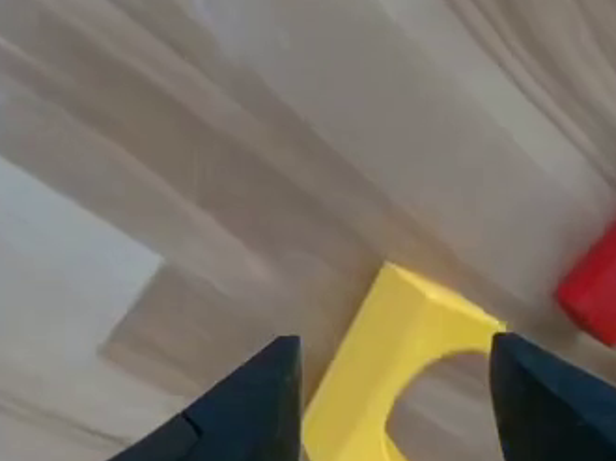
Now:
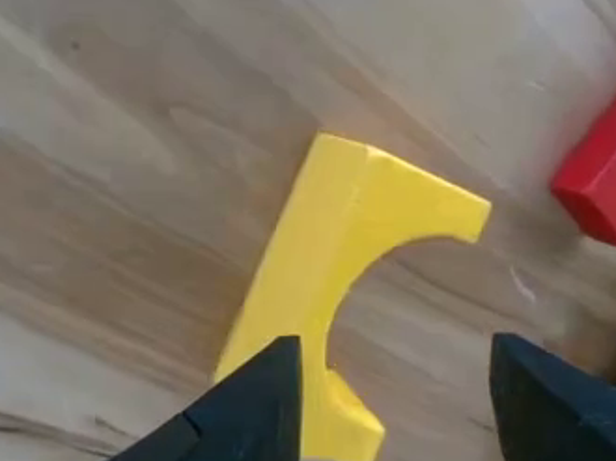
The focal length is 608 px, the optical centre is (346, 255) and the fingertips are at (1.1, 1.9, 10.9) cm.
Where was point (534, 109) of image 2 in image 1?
[544, 236]
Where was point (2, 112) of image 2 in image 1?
[168, 249]
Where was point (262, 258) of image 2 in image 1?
[336, 353]
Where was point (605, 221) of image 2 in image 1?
[598, 323]
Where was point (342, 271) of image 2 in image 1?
[400, 368]
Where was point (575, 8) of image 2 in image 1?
[577, 161]
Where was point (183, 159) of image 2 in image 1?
[281, 277]
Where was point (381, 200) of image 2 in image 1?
[431, 321]
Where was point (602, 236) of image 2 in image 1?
[595, 334]
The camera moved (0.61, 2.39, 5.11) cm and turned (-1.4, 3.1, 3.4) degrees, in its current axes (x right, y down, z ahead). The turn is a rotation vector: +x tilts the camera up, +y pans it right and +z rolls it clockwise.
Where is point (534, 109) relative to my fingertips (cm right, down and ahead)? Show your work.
Same point in image 1: (544, 236)
Lens distortion: small
With the camera's turn undone = (544, 236) rotated by (1.4, -3.1, -3.4) degrees = (507, 211)
Parallax in y = 211 − 109 = 102 px
Pixels from centre = 211 − 255 = -44 px
Depth = (focal length × move down − pixels from centre × move ahead) ÷ parallax = (608 × 2.39 − (-44) × 5.11) ÷ 102 = (1453.12 − (-224.84)) ÷ 102 = 1677.96 ÷ 102 = 16.5 cm
Right of the camera = (x − centre x) × depth ÷ focal length = (534 − 346) × 16.5 ÷ 608 = 5.1 cm
Down from the camera = (y − centre y) × depth ÷ focal length = (109 − 255) × 16.5 ÷ 608 = -4.0 cm
Offset = (right, down, depth) − fingertips = (5.1, -4.0, 16.5) − (1.1, 1.9, 10.9) = (4.0, -5.9, 5.6) cm
Between the fingers? no
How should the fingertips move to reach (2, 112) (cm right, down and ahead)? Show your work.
Same point in image 1: (168, 249)
Lens distortion: small
With the camera's turn undone = (168, 249) rotated by (1.4, -3.1, -3.4) degrees = (131, 246)
Parallax in y = 246 − 112 = 134 px
Pixels from centre = 246 − 255 = -9 px
Depth = (focal length × move down − pixels from centre × move ahead) ÷ parallax = (608 × 2.39 − (-9) × 5.11) ÷ 134 = (1453.12 − (-45.99)) ÷ 134 = 1499.11 ÷ 134 = 11.2 cm
Right of the camera = (x − centre x) × depth ÷ focal length = (2 − 346) × 11.2 ÷ 608 = -6.3 cm
Down from the camera = (y − centre y) × depth ÷ focal length = (112 − 255) × 11.2 ÷ 608 = -2.6 cm
Offset = (right, down, depth) − fingertips = (-6.3, -2.6, 11.2) − (1.1, 1.9, 10.9) = (-7.4, -4.5, 0.3) cm
Between the fingers? no
